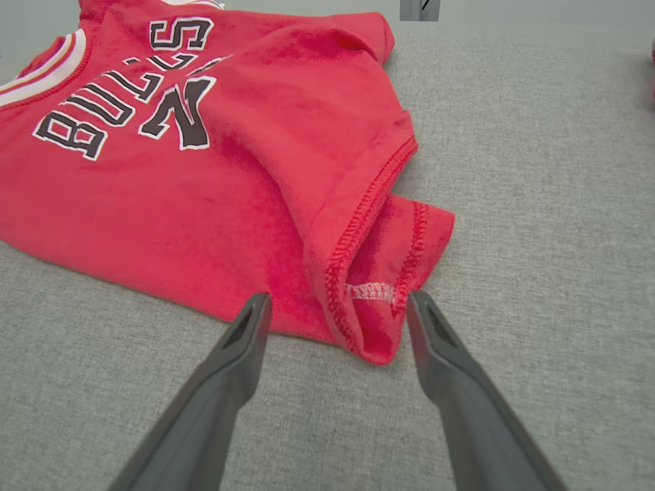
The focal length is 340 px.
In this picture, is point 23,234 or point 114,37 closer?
point 23,234

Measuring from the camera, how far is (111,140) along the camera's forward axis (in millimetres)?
210

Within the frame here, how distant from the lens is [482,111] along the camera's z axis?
0.193 m

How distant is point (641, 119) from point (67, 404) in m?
0.306

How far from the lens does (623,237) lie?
0.431 feet

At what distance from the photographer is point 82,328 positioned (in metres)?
0.145

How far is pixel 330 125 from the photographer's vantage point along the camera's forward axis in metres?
0.157

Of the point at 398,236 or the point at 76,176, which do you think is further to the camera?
the point at 76,176

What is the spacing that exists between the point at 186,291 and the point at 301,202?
66 millimetres

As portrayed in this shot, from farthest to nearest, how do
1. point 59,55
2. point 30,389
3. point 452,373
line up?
1. point 59,55
2. point 30,389
3. point 452,373

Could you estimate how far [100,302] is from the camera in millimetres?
151

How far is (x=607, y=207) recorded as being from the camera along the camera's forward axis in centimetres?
14.1

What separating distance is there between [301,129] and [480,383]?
0.421 ft

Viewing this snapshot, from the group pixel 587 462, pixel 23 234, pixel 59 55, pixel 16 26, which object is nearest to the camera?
pixel 587 462

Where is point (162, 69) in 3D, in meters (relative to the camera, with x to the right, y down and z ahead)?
(-0.125, -0.134, 0.253)

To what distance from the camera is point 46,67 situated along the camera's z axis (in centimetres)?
27.1

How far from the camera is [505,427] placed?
0.061m

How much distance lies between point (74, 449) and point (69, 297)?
67 mm

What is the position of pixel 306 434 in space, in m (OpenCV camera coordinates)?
(-0.007, 0.063, 0.111)

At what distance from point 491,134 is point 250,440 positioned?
7.17 inches

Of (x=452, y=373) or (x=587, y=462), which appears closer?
(x=452, y=373)

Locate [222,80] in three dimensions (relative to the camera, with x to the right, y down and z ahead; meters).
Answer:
(-0.056, -0.088, 0.178)

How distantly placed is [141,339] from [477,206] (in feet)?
0.505
